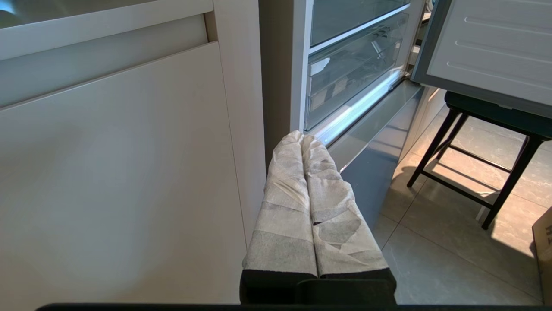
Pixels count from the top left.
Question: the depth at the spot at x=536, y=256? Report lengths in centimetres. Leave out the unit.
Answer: 131.9

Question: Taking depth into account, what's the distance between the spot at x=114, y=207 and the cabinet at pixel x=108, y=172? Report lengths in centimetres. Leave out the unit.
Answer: 4.4

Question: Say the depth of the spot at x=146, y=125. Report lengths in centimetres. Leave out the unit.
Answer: 28.9

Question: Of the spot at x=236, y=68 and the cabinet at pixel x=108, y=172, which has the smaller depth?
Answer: cabinet at pixel x=108, y=172

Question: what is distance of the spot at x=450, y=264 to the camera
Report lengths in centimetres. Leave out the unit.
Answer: 129.0

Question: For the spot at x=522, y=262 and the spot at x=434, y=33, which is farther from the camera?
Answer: spot at x=522, y=262

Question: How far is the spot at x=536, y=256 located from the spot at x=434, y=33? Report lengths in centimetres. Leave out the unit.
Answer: 126.9

